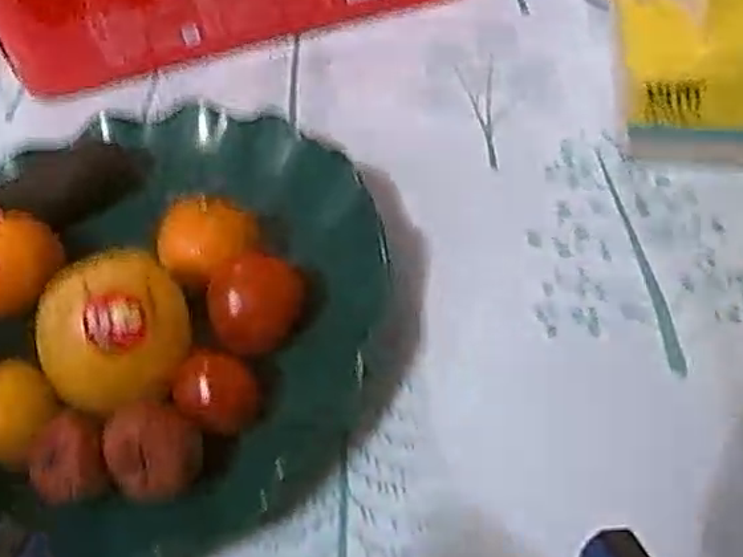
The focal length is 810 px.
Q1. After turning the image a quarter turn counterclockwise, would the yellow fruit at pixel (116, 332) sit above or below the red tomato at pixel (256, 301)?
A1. below

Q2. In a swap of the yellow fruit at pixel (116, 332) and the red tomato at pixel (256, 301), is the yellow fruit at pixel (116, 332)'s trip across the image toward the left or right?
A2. right

